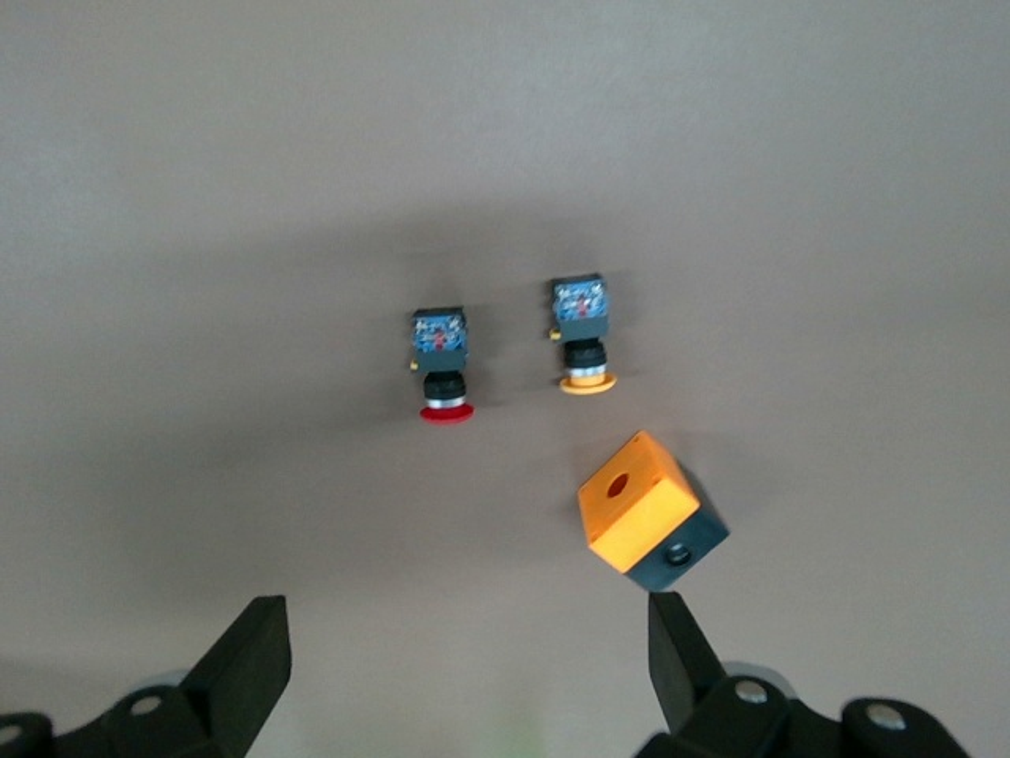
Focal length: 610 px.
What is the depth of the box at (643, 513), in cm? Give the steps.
Actual size ≈ 9.5 cm
Edges: (599, 467), (692, 564)
Size in the image = √((692 − 599)² + (564 − 467)²) = 134 px
Depth = focal length × actual size / size in the image = 610 × 9.5 / 134 = 43.2 cm
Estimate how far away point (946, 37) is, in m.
0.368
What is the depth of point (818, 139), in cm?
38.8
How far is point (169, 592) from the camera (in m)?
0.509
